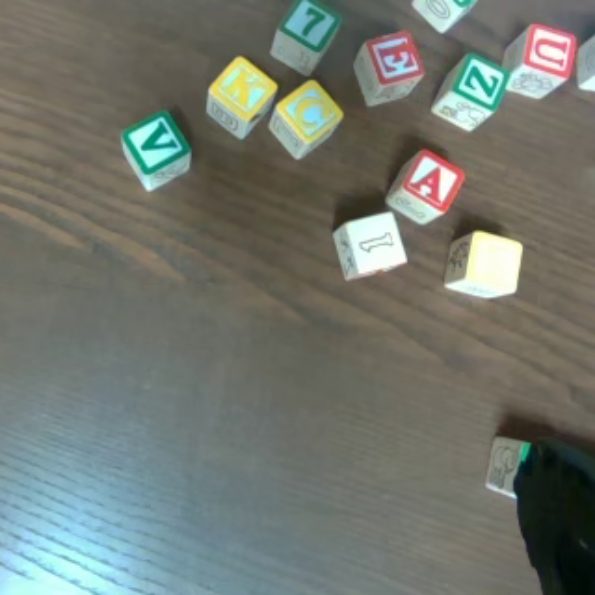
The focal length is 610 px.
How far forward along the gripper's axis does the yellow cube at (x=484, y=253) sit relative to the gripper's fingertips?
=> Approximately 238 millimetres.
left or right of the jaws: the yellow cube at (x=484, y=253)
=> Right.
